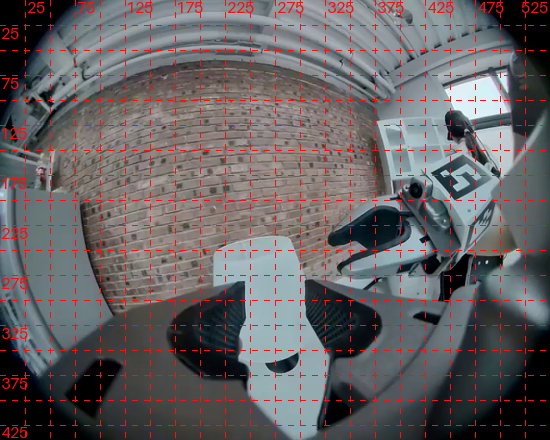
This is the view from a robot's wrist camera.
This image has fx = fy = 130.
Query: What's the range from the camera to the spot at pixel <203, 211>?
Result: Approx. 71.0 centimetres
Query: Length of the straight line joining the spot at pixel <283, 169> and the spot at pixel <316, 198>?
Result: Approx. 34.5 centimetres
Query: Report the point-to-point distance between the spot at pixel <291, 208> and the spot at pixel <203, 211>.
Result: Approx. 58.2 centimetres
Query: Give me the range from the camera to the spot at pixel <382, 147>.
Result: Approx. 105.1 centimetres
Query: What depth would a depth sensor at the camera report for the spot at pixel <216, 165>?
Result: Approx. 72.2 centimetres
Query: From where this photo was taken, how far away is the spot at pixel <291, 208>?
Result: Approx. 91.5 centimetres
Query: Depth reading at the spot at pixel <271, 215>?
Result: Approx. 86.3 centimetres
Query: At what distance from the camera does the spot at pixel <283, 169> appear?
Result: Approx. 88.0 centimetres
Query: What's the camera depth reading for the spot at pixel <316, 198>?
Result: Approx. 99.2 centimetres
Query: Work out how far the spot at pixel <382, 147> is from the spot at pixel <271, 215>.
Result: Approx. 139.8 centimetres
